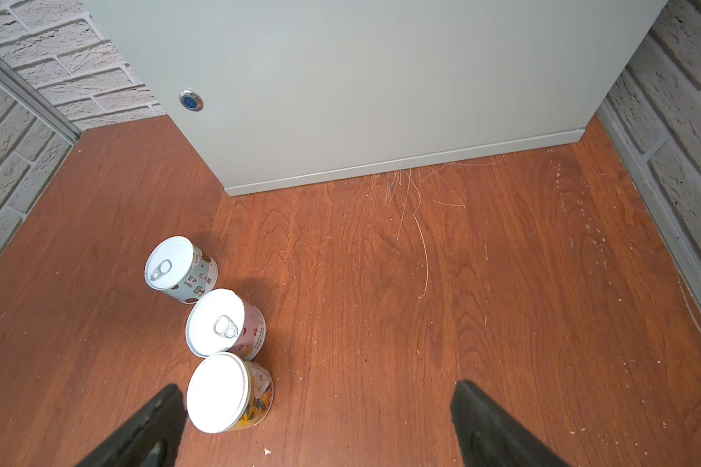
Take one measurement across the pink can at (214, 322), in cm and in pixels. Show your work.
Actual size ≈ 9.3 cm
Endpoints: (187, 321), (265, 326)
Apparent size = sqrt((265 - 187)^2 + (326 - 321)^2) = 78 px
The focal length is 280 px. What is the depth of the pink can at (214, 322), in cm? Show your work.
Distance from the camera = focal length * actual size / apparent size = 280 * 9.3 / 78 = 33.4 cm
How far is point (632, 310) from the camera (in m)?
0.277
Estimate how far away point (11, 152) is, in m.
0.678
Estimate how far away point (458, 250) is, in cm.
35.0
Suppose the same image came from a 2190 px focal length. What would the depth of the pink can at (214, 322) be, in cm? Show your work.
Distance from the camera = focal length * actual size / apparent size = 2190 * 9.3 / 78 = 261.1 cm
